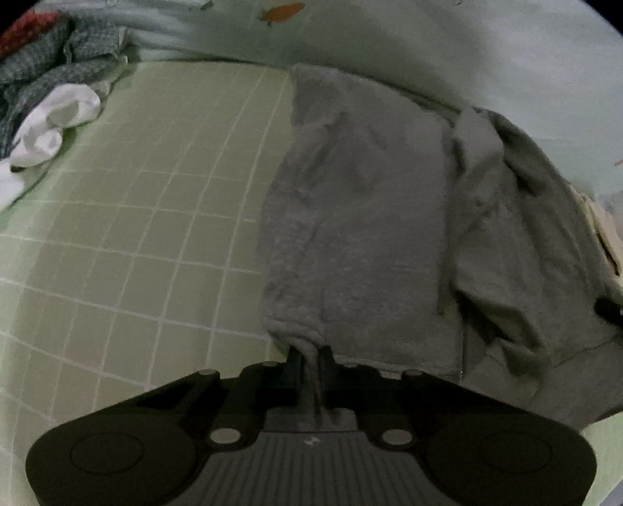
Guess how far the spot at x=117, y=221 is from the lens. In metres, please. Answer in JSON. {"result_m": 0.208}
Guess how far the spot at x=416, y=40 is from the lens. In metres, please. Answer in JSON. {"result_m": 0.307}
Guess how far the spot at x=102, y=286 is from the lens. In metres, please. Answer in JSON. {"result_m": 0.179}
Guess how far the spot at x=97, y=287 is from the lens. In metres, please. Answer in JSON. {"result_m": 0.178}
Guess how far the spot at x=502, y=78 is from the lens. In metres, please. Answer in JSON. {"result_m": 0.320}
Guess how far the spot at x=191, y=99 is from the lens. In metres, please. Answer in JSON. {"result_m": 0.315}
